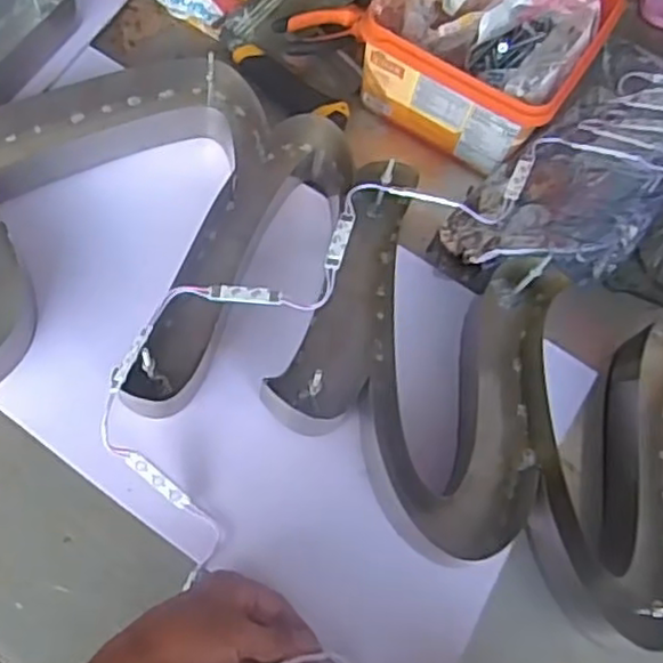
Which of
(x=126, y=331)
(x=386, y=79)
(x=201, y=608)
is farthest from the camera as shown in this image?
(x=386, y=79)

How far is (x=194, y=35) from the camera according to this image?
77.1cm

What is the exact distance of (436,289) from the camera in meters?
0.706

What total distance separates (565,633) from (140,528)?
1.082ft

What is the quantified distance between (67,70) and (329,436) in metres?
0.460

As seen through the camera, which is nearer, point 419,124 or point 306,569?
point 306,569

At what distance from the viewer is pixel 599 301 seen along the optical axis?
29.76 inches

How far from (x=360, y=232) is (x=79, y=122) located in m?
0.295

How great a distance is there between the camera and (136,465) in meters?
0.585

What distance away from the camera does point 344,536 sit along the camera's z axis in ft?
1.983

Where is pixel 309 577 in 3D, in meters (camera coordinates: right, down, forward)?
(-0.018, 0.183, 0.593)

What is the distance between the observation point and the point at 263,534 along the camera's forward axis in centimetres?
60.2

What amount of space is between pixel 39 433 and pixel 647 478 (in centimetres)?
50.6

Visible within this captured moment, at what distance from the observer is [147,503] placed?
0.601 metres

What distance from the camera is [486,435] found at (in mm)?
658

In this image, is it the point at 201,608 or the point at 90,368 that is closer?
the point at 201,608

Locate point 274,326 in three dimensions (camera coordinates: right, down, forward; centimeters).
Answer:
(-4.9, -0.5, 65.1)

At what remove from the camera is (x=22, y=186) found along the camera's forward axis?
26.16 inches

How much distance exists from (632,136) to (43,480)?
59.2 cm

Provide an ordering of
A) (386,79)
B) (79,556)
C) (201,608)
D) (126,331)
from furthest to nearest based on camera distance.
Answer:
(386,79), (126,331), (79,556), (201,608)

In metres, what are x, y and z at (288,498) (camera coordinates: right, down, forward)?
(-0.035, 0.130, 0.615)

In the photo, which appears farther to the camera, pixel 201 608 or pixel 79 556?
pixel 79 556

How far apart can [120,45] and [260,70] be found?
151 mm
